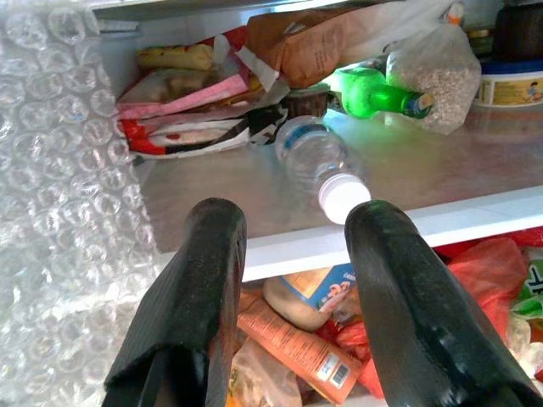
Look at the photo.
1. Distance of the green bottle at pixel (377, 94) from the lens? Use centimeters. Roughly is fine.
44
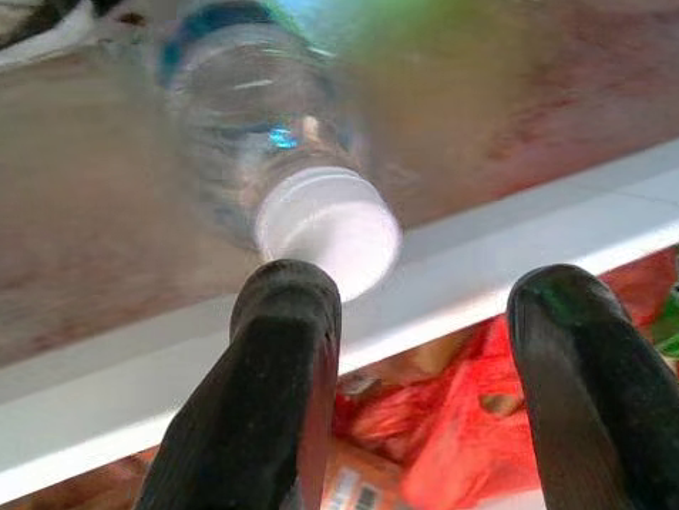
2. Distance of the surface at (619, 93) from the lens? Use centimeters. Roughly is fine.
21
